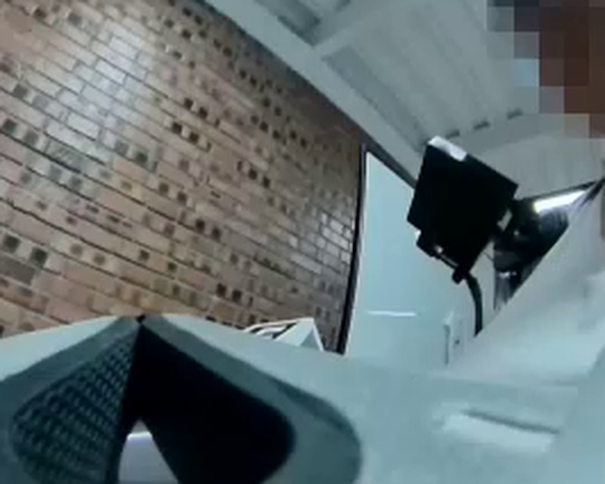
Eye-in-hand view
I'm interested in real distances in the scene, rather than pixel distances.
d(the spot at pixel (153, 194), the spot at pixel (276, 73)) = 911 mm
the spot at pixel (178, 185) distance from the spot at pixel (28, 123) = 534 mm
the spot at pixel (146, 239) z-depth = 997 mm
